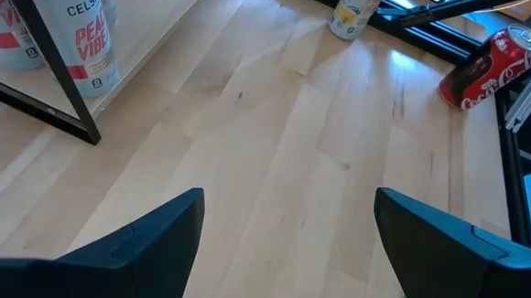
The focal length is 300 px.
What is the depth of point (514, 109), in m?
0.49
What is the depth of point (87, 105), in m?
0.28
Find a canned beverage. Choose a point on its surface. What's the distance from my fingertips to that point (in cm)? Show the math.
Where the fingertips would meet: pixel (286, 200), depth ≈ 11.0 cm
Canned beverage: pixel (509, 53), depth ≈ 38.8 cm
Forward = object depth - fingertip depth = 38.8 - 11.0 = 27.8 cm
Right of the fingertips ≈ 32.2 cm
Down from the fingertips ≈ -14.5 cm
Straight-line distance = sqrt(forward^2 + right^2 + down^2) = sqrt(27.8^2 + 32.2^2 + (-14.5)^2) = 44.9 cm
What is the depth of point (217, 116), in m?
0.37
